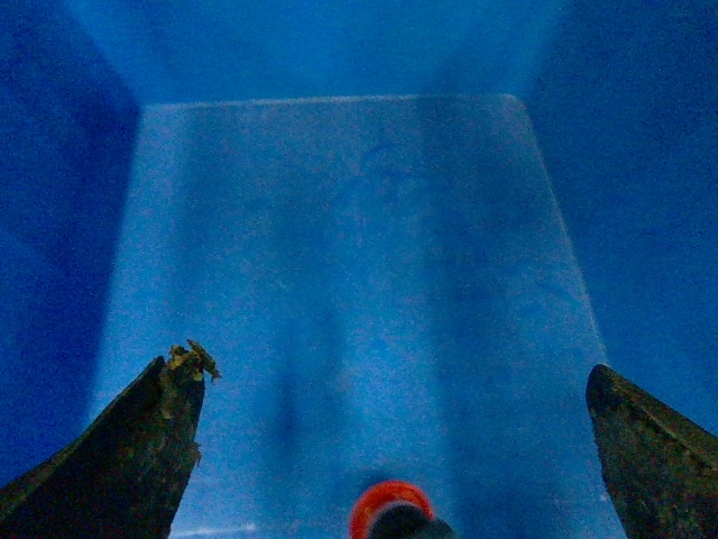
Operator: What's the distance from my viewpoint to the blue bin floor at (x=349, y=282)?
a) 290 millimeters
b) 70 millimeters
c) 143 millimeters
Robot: a
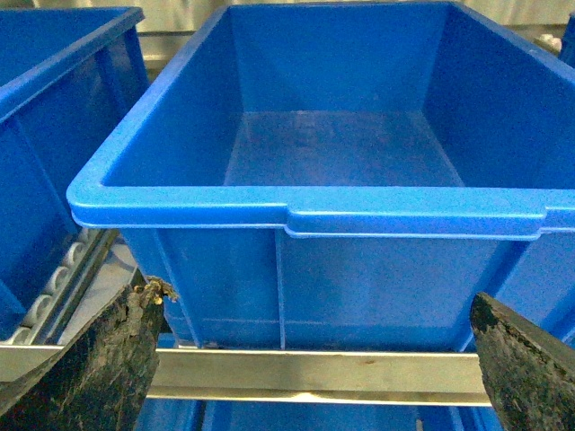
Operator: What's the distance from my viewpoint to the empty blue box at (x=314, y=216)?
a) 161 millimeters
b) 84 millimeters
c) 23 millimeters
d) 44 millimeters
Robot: a
